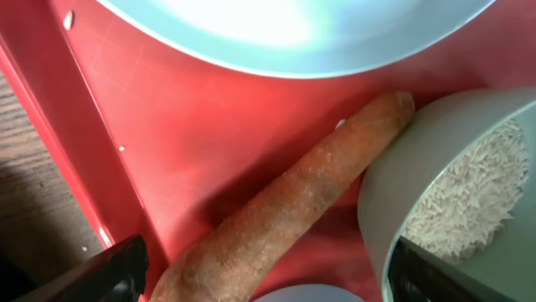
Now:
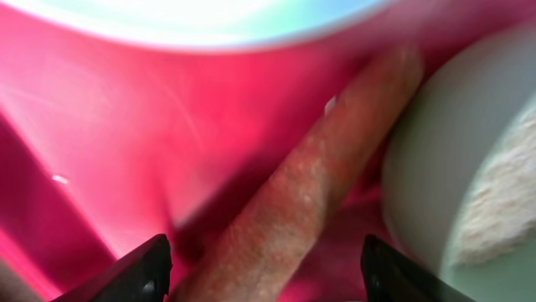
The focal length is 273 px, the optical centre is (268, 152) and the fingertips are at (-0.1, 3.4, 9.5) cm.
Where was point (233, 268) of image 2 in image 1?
[245, 236]
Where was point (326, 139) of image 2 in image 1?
[332, 152]
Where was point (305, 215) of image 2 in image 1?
[306, 206]
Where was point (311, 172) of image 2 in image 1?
[316, 175]
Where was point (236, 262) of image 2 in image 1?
[248, 232]
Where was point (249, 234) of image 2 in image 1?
[262, 213]
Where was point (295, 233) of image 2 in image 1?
[297, 218]
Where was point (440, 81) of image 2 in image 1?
[424, 115]
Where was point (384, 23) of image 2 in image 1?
[388, 72]
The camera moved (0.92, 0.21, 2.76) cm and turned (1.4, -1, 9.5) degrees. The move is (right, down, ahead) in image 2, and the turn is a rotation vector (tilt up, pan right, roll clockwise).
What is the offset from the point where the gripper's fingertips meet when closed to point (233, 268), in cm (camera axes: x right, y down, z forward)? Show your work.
Match in image 1: (245, 236)
Lens distortion: small
Corrected for the turn = (245, 236) rotated by (-1.4, 1, -9.5) degrees = (264, 246)
Disparity in x = 264 - 233 = 31 px
Pixels from centre = 264 - 268 = -4 px
Depth = (focal length · move right - pixels from centre · move ahead) / disparity = (273 · 0.92 - (-4) · 2.76) / 31 = (251.16 - (-11.04)) / 31 = 262.2 / 31 = 8.5 cm
Right of the camera = (x - centre x) · depth / focal length = (233 - 268) · 8.5 / 273 = -1.1 cm
Down from the camera = (y - centre y) · depth / focal length = (268 - 152) · 8.5 / 273 = 3.6 cm
From the fingertips = (right, down, depth) - fingertips = (-1.1, 3.6, 8.5) - (-0.1, 3.4, 9.5) = (-1.0, 0.2, -1.0) cm
Between the fingers? yes
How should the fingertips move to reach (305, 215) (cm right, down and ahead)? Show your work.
Match in image 1: (306, 206)
Lens distortion: small
Corrected for the turn = (306, 206) rotated by (-1.4, 1, -9.5) degrees = (320, 206)
Disparity in x = 320 - 305 = 15 px
Pixels from centre = 320 - 268 = 52 px
Depth = (focal length · move right - pixels from centre · move ahead) / disparity = (273 · 0.92 - 52 · 2.76) / 15 = (251.16 - 143.52) / 15 = 107.64 / 15 = 7.2 cm
Right of the camera = (x - centre x) · depth / focal length = (305 - 268) · 7.2 / 273 = 1.0 cm
Down from the camera = (y - centre y) · depth / focal length = (215 - 152) · 7.2 / 273 = 1.7 cm
From the fingertips = (right, down, depth) - fingertips = (1.0, 1.7, 7.2) - (-0.1, 3.4, 9.5) = (1.1, -1.7, -2.3) cm
Between the fingers? no
